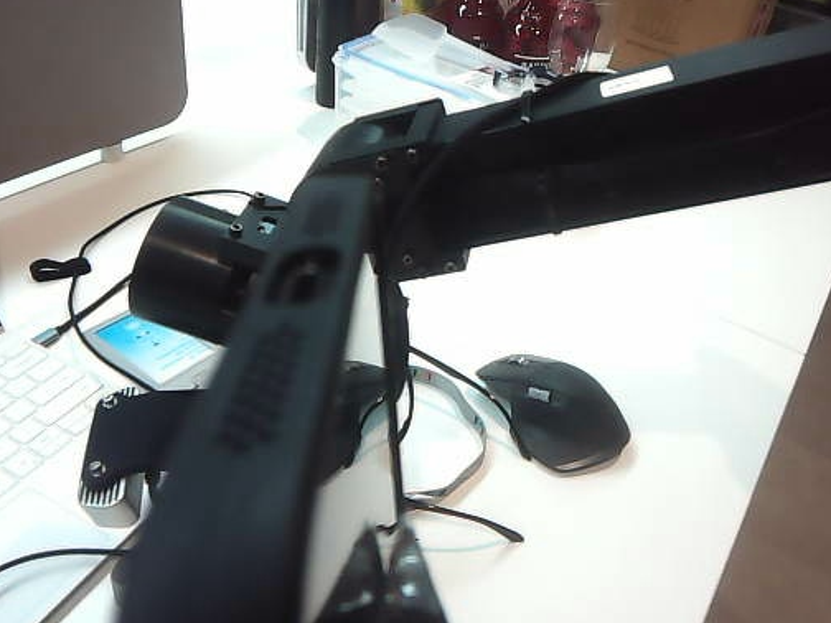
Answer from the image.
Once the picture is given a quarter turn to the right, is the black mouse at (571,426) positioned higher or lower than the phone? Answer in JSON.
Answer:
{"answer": "lower"}
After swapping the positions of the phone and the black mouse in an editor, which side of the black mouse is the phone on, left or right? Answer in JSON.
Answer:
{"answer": "right"}
